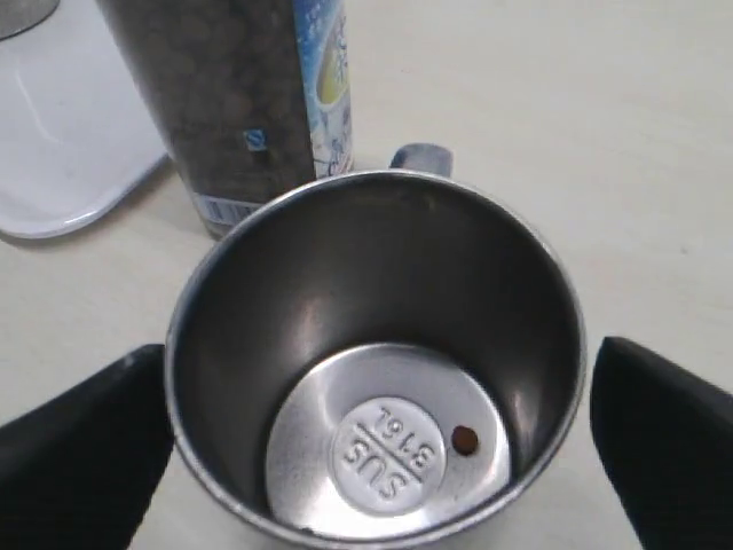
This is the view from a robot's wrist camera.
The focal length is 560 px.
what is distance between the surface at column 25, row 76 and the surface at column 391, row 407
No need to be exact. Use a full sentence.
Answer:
The Euclidean distance from the surface at column 25, row 76 to the surface at column 391, row 407 measures 30 cm.
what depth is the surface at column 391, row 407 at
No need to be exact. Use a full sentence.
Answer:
The range from the camera to the surface at column 391, row 407 is 17 cm.
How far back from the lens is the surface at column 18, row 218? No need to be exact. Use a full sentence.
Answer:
The surface at column 18, row 218 sits 25 cm from the camera.
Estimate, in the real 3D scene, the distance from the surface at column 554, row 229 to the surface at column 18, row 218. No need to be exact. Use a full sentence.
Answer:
The Euclidean distance from the surface at column 554, row 229 to the surface at column 18, row 218 measures 23 cm.
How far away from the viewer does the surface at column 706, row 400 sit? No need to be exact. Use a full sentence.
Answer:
The distance between the lens and the surface at column 706, row 400 is 9 cm.
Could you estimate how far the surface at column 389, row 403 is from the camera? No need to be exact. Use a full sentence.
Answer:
The surface at column 389, row 403 has a depth from the camera of 17 cm.
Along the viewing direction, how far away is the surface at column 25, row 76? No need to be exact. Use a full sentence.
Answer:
From the viewpoint of this photo, the surface at column 25, row 76 is 33 cm away.
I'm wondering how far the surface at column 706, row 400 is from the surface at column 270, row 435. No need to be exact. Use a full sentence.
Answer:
The Euclidean distance from the surface at column 270, row 435 to the surface at column 706, row 400 measures 11 cm.
